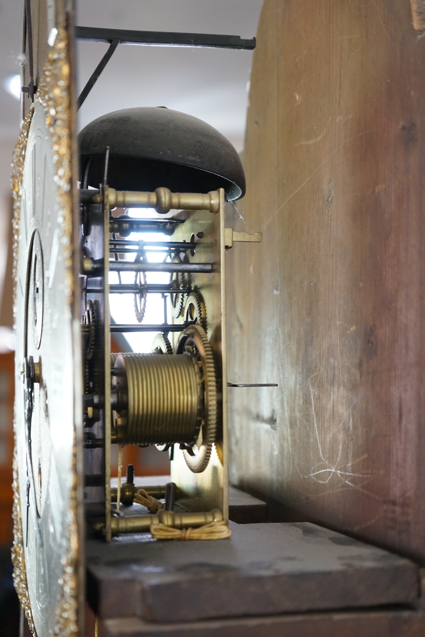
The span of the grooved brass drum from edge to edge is 59 mm.
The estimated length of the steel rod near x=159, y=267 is 67 mm.
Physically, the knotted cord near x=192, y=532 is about 49 mm in length.
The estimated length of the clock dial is 356 mm.
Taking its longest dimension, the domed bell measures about 114 mm.
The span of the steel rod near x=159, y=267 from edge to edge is 5 mm.
